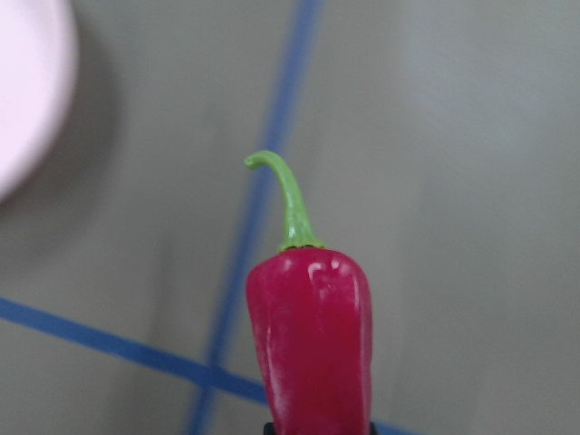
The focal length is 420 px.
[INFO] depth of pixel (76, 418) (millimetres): 215
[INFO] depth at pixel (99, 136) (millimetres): 233
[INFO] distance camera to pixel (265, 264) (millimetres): 132
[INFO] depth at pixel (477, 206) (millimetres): 242
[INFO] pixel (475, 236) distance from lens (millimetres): 239
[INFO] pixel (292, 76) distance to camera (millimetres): 244
